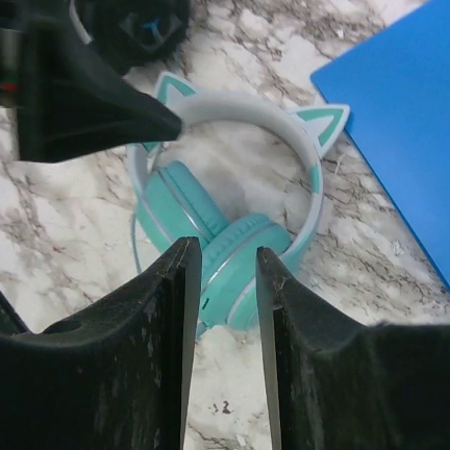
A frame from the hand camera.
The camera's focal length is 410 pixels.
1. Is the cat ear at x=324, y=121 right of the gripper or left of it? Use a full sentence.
To grasp the cat ear at x=324, y=121, the jaws have to slide right.
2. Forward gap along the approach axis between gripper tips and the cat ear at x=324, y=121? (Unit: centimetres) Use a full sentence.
The approach-axis offset between the TCP and the cat ear at x=324, y=121 is 17.9 centimetres.
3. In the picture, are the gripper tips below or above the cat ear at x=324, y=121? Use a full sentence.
In the picture, the gripper tips are below the cat ear at x=324, y=121.
